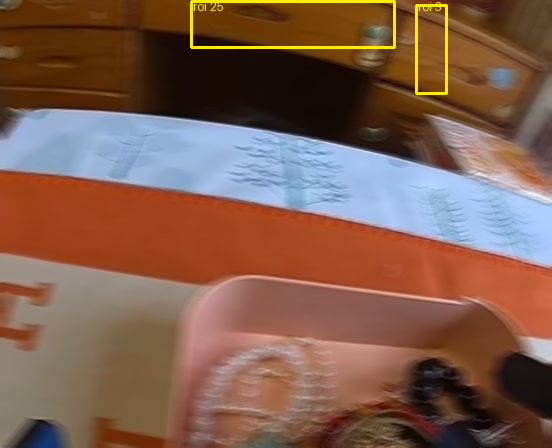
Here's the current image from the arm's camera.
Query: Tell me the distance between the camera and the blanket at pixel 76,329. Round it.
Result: 0.20 meters
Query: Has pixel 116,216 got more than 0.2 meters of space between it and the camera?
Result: yes
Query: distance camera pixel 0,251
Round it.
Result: 0.23 meters
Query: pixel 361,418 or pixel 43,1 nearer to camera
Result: pixel 361,418
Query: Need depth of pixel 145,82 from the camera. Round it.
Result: 0.94 meters
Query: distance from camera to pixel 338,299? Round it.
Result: 0.21 meters
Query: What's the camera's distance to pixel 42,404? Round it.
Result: 0.17 meters
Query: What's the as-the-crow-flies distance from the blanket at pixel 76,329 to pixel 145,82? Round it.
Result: 0.85 meters
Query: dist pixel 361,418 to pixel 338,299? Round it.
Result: 0.06 meters
